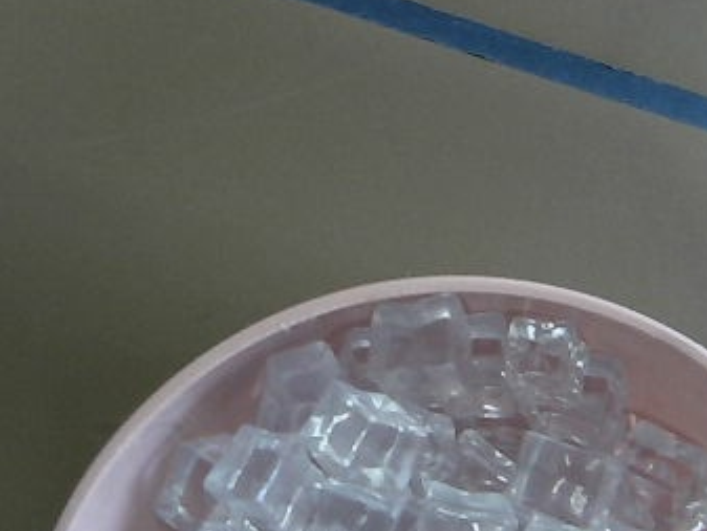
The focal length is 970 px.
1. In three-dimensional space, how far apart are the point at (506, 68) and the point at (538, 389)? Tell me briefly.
My estimate is 10.2 centimeters.
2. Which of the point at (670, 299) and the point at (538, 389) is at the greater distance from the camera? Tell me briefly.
The point at (670, 299).
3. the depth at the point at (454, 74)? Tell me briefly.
30.5 centimeters, roughly.
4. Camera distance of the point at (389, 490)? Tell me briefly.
The point at (389, 490) sits about 26.6 centimeters away.
